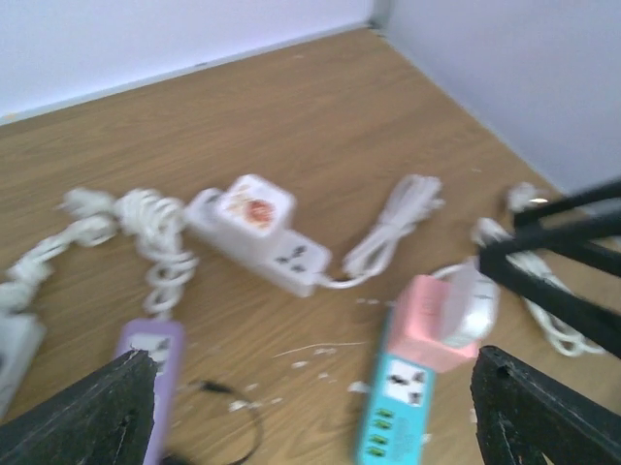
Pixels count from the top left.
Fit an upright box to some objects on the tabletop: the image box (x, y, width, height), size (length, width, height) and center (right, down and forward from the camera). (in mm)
- white power strip: [185, 174, 257, 123], [289, 127, 92], [20, -10, 404] mm
- bundled white cable: [318, 175, 125, 114], [186, 55, 46], [84, 2, 435] mm

